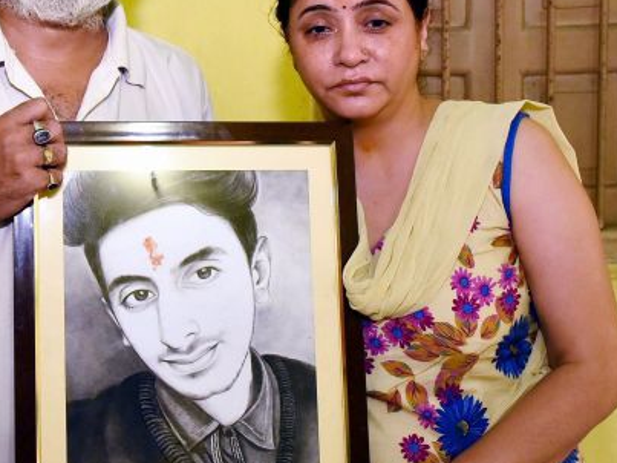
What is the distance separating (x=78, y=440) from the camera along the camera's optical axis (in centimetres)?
116

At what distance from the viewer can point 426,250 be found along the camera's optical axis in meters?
1.26

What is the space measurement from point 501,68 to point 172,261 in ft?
4.93

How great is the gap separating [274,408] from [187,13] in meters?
1.25

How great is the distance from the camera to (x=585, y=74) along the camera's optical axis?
2.46 metres

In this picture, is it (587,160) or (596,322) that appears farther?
(587,160)

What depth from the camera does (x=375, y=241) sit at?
132 cm

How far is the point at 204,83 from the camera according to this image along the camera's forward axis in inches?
65.5

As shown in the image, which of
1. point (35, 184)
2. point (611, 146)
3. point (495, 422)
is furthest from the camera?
point (611, 146)

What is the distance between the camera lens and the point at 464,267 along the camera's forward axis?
128 cm

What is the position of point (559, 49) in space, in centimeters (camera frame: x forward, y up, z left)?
(243, 56, -77)

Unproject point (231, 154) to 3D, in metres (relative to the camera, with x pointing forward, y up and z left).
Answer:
(1.21, 0.12, 0.12)

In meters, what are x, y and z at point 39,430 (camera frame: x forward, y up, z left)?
(1.15, -0.30, 0.41)

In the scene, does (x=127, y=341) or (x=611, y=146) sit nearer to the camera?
(x=127, y=341)

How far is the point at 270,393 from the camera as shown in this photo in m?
1.23

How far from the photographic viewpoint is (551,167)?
1274mm

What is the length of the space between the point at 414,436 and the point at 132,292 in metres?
0.52

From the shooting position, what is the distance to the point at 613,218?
258cm

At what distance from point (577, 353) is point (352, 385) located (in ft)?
1.15

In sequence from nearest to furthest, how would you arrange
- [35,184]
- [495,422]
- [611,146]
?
[35,184] < [495,422] < [611,146]

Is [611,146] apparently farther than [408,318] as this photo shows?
Yes

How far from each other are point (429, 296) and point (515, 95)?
1.38 meters

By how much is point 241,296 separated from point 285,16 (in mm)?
513
